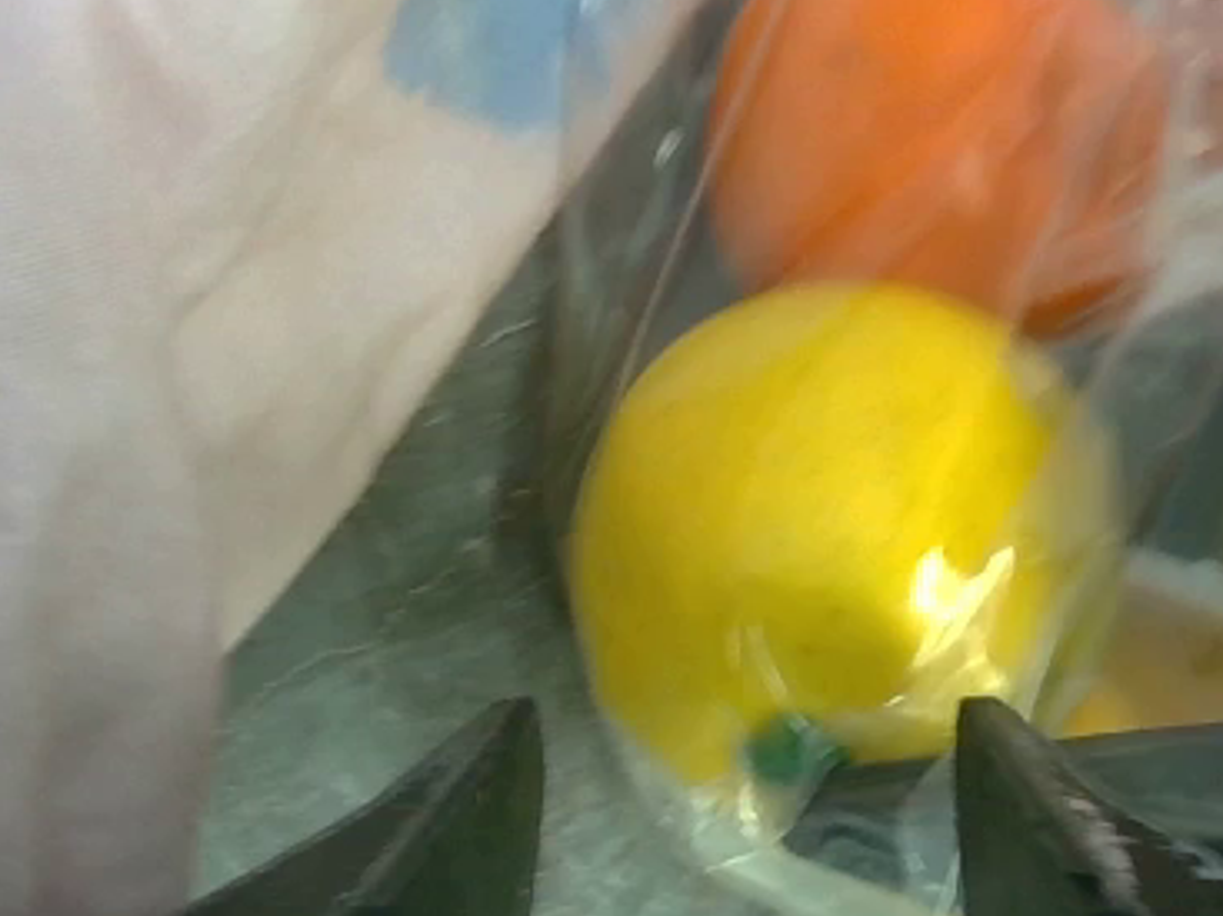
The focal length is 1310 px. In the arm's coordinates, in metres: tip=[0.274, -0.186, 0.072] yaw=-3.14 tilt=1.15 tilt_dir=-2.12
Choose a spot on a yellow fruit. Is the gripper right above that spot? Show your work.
Yellow fruit: at (844, 524)
Spot straight below the gripper: (428, 695)
Error right in the picture ≈ 0.009 m
Error up in the picture ≈ 0.023 m
Picture right, in the arm's axes = (cos(yaw), sin(yaw)) = (cos(-3.14), sin(-3.14)) = (-1.000, -0.002)
Picture up, in the arm's axes = (-sin(yaw), cos(yaw)) = (0.002, -1.000)
Move = error right × picture right + error up × picture up = 0.009 × (-1.000, -0.002) + 0.023 × (0.002, -1.000) = (-0.009, -0.023) m
New position = tip + move = (0.274, -0.186) + (-0.009, -0.023) = (0.265, -0.209) m
Length of the move = √((-0.009)² + (-0.023)²) = 0.025 m
Lined up (within 0.02 m)? 0.025 ≥ 0.02, so no
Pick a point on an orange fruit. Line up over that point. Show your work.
Orange fruit: at (938, 101)
Spot straight below the gripper: (428, 695)
Error right in the picture ≈ 0.045 m
Error up in the picture ≈ 0.085 m
Picture right, in the arm's axes = (cos(yaw), sin(yaw)) = (cos(-3.14), sin(-3.14)) = (-1.000, -0.002)
Picture up, in the arm's axes = (-sin(yaw), cos(yaw)) = (0.002, -1.000)
Move = error right × picture right + error up × picture up = 0.045 × (-1.000, -0.002) + 0.085 × (0.002, -1.000) = (-0.045, -0.085) m
New position = tip + move = (0.274, -0.186) + (-0.045, -0.085) = (0.229, -0.271) m
Length of the move = √((-0.045)² + (-0.085)²) = 0.096 m
Lined up to begin with (within 0.02 m)? 0.096 ≥ 0.02, so no
